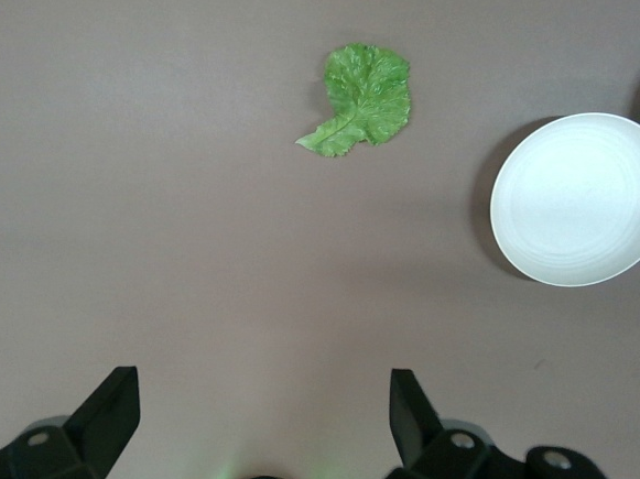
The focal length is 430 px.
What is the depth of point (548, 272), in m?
0.571
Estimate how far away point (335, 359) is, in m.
0.645
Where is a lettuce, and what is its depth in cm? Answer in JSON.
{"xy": [360, 98], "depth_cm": 55.8}
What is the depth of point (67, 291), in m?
0.649
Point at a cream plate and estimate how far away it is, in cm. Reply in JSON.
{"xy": [568, 197], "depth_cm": 56.1}
